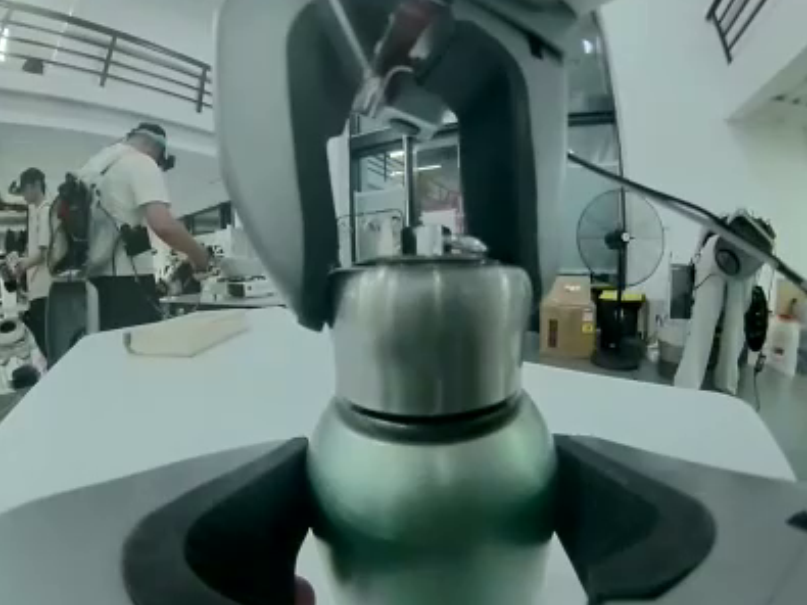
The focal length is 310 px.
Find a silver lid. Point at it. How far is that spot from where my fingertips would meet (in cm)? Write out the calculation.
Where the fingertips would meet: at (444, 435), depth: about 11.0 cm
Silver lid: at (423, 332), depth: about 6.3 cm
Ahead = object depth - fingertip depth = 6.3 - 11.0 = -4.7 cm
Right of the fingertips: about -0.8 cm
Down from the fingertips: about -4.6 cm
Straight-line distance = sqrt(ahead^2 + right^2 + down^2) = sqrt((-4.7)^2 + (-0.8)^2 + (-4.6)^2) = 6.6 cm
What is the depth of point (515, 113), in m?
0.082
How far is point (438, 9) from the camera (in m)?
0.072
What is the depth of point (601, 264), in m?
2.569
